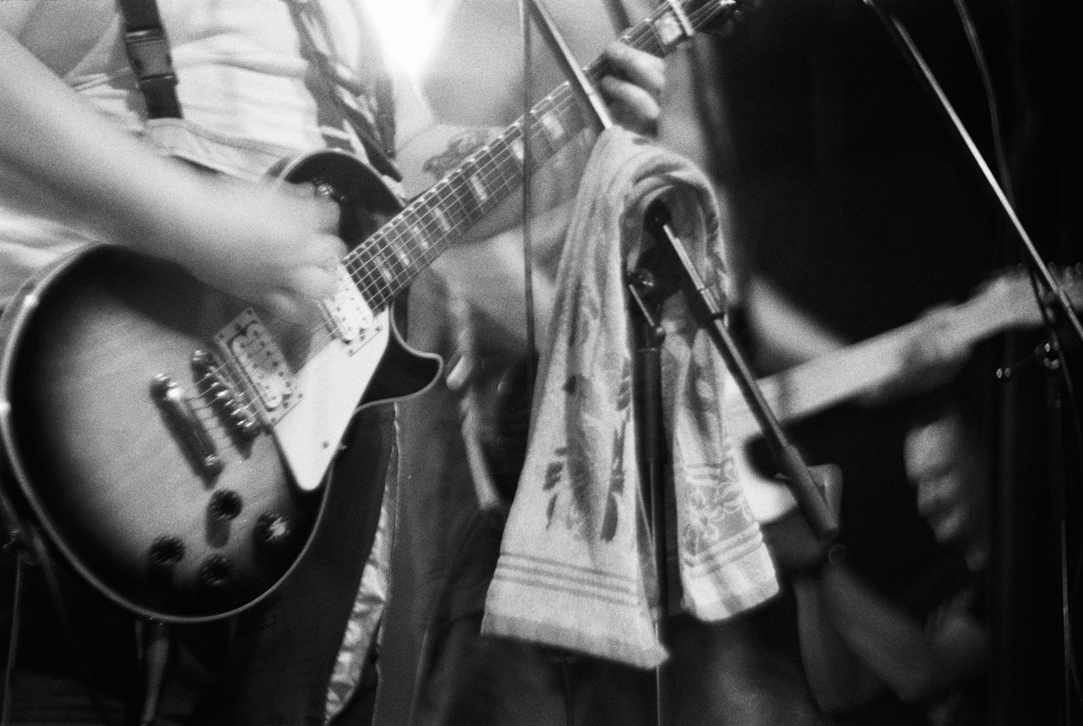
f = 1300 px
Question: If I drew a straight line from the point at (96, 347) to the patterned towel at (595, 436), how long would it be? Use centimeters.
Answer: approx. 38.2cm

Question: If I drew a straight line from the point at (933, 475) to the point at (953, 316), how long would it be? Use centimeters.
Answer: approx. 17.9cm

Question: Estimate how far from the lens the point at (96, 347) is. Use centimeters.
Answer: approx. 90.8cm

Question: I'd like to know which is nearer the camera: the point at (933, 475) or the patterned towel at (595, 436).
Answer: the patterned towel at (595, 436)

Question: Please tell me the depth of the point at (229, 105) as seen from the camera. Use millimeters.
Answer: approx. 1048mm

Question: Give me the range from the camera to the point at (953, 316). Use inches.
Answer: approx. 56.8in

